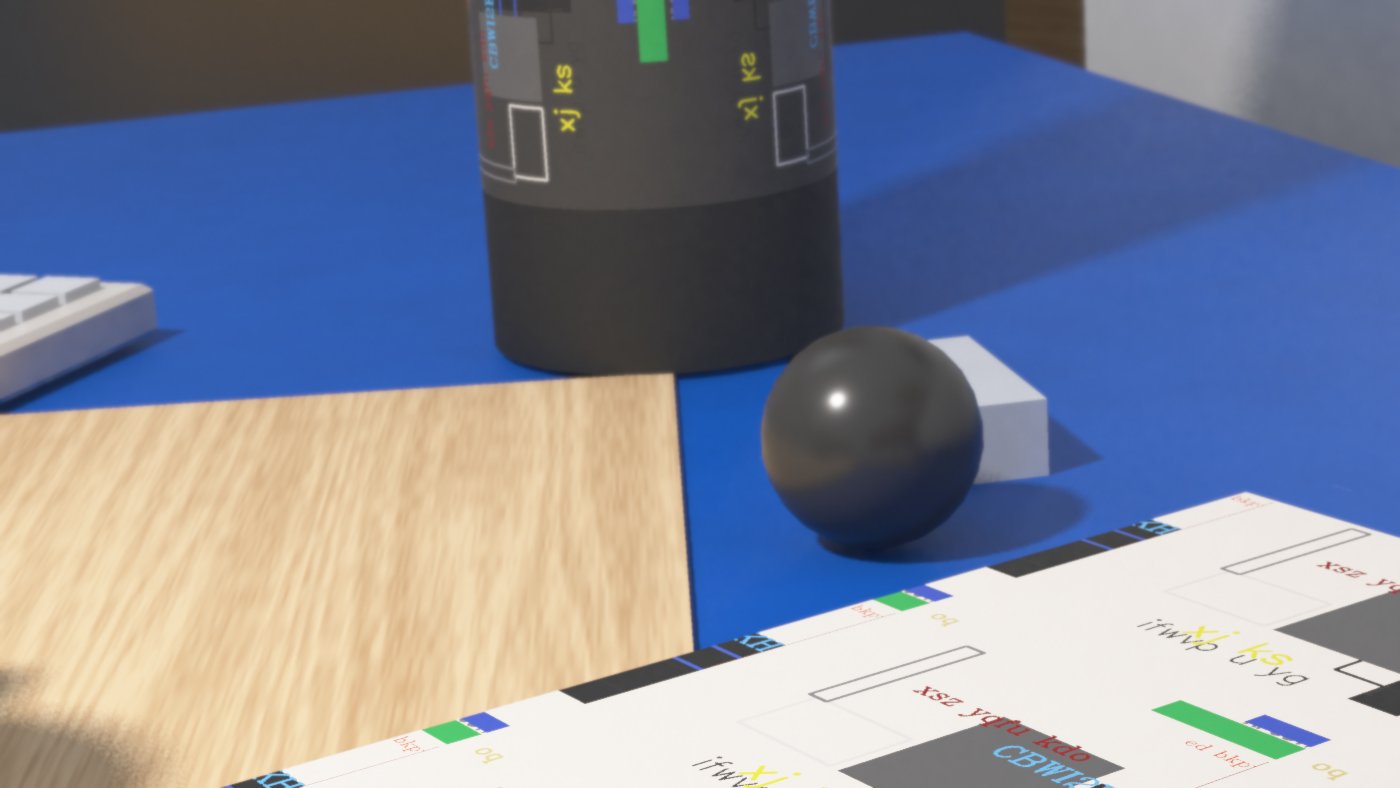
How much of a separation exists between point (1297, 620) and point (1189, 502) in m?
0.16

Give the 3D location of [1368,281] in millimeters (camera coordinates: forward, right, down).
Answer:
(759, 171, -29)

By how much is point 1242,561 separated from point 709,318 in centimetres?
26.0

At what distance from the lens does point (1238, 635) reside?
0.42 meters

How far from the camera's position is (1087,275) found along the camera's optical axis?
783mm

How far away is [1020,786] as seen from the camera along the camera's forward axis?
0.38 meters

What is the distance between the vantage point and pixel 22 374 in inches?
28.19

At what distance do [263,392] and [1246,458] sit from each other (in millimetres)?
241

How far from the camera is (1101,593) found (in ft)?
1.46

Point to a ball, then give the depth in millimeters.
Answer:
(872, 437), 548 millimeters

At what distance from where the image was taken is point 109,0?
138.54 inches

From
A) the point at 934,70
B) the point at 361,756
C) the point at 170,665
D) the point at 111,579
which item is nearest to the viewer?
the point at 361,756

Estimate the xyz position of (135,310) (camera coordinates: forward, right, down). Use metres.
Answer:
(0.761, -0.145, -0.021)

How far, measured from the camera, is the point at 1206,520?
0.48 metres

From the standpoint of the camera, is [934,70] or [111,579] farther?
[934,70]

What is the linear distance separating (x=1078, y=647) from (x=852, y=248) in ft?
1.36

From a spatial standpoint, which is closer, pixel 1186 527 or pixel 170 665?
pixel 1186 527

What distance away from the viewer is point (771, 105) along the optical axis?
2.280ft
